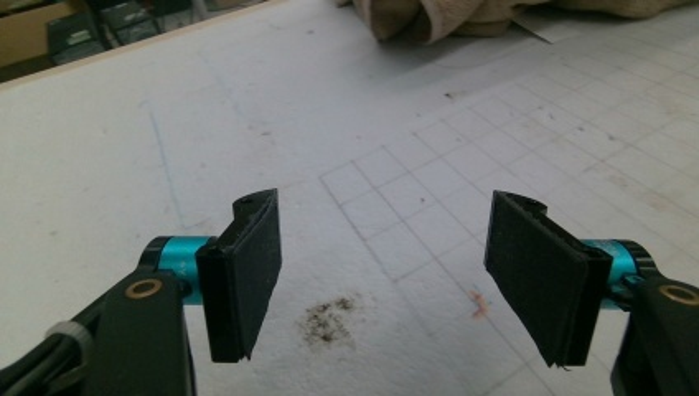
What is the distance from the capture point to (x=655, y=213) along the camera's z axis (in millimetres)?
145

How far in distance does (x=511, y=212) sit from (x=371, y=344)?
67mm

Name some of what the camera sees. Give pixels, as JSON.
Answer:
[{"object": "towel", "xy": [429, 17]}]

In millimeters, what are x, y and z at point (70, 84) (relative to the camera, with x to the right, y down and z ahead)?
(-239, -97, 304)

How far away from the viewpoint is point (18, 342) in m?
0.140

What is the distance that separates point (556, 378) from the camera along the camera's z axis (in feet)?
0.361

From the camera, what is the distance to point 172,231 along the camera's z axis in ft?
0.567

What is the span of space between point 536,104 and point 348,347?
170 mm

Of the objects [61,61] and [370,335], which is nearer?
[370,335]

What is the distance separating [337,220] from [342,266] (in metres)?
0.025

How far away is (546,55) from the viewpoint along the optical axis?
23.9 centimetres

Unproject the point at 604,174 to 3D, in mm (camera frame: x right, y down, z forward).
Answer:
(117, -11, 163)

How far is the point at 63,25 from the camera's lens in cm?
137.8

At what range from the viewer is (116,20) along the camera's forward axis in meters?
1.383

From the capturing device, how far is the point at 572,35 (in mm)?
251

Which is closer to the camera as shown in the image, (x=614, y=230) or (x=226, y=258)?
(x=226, y=258)

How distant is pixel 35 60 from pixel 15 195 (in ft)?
6.514

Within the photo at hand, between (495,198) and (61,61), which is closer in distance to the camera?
(495,198)
